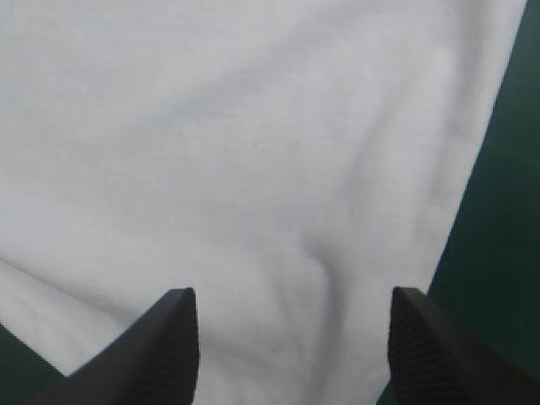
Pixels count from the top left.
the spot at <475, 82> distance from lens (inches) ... 6
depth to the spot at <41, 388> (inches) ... 10
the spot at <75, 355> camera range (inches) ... 9
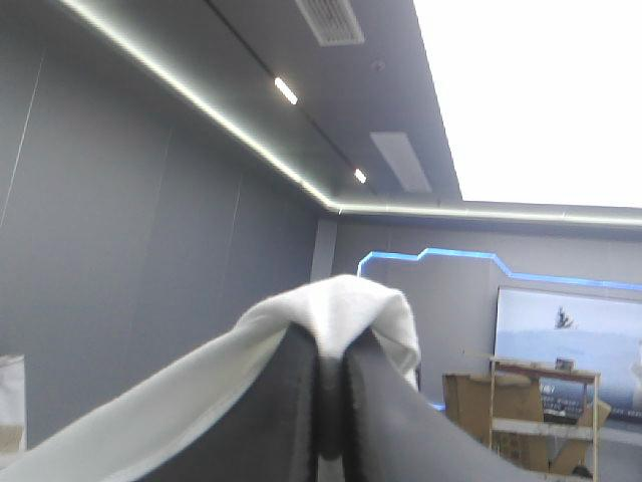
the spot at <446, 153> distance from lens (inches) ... 143
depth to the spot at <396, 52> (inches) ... 95
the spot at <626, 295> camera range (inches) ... 182
